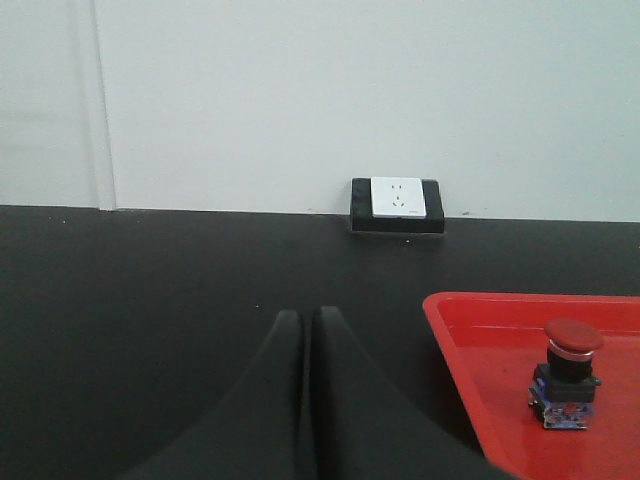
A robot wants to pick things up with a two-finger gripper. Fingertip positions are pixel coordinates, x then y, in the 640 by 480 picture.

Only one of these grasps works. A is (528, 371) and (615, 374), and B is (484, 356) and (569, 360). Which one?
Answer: A

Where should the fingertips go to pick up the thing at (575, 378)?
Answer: [[527, 366], [604, 365]]

